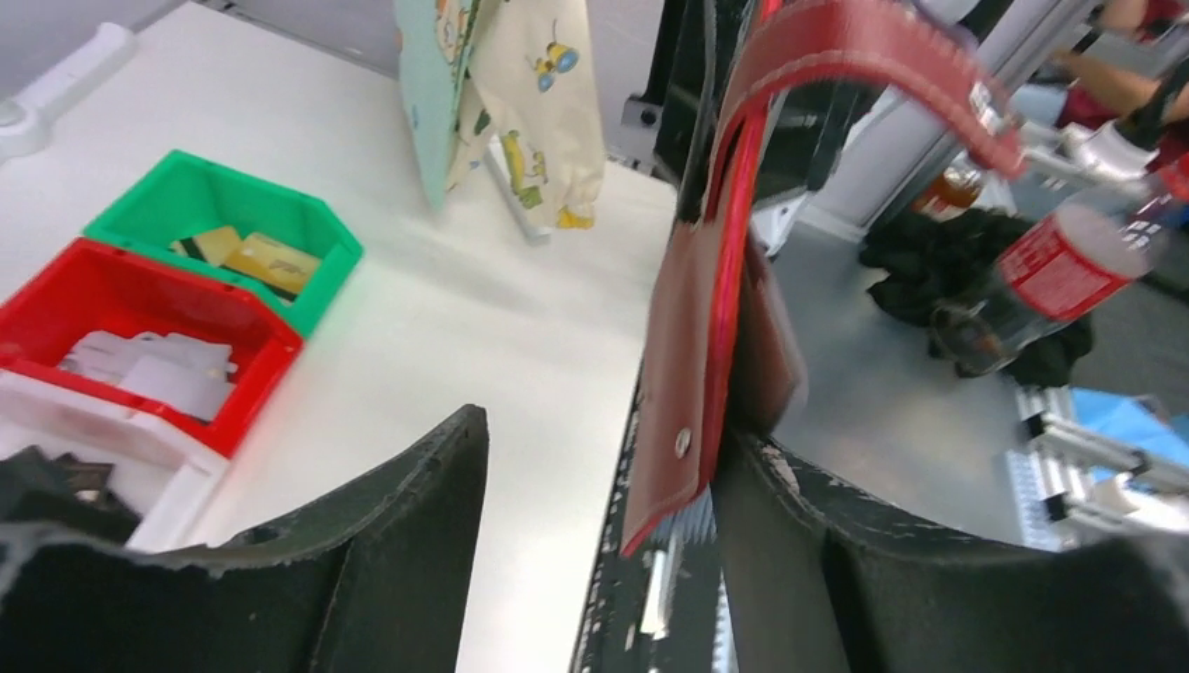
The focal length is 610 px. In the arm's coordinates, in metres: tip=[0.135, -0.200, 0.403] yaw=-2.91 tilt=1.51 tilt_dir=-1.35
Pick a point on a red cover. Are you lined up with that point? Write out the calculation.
Red cover: at (860, 41)
Going straight down, the gripper lands at: (474, 657)
Error right in the picture ≈ 0.018 m
Error up in the picture ≈ 0.016 m
Picture right, in the arm's axes = (cos(yaw), sin(yaw)) = (cos(-2.91), sin(-2.91)) = (-0.973, -0.230)
Picture up, in the arm's axes = (-sin(yaw), cos(yaw)) = (0.230, -0.973)
Move = error right × picture right + error up × picture up = 0.018 × (-0.973, -0.230) + 0.016 × (0.230, -0.973) = (-0.014, -0.020) m
Goal = tip + move = (0.135, -0.200) + (-0.014, -0.020) = (0.121, -0.220) m
Distance to move = √((-0.014)² + (-0.020)²) = 0.024 m
Lined up (within 0.02 m)? 0.024 ≥ 0.02, so no
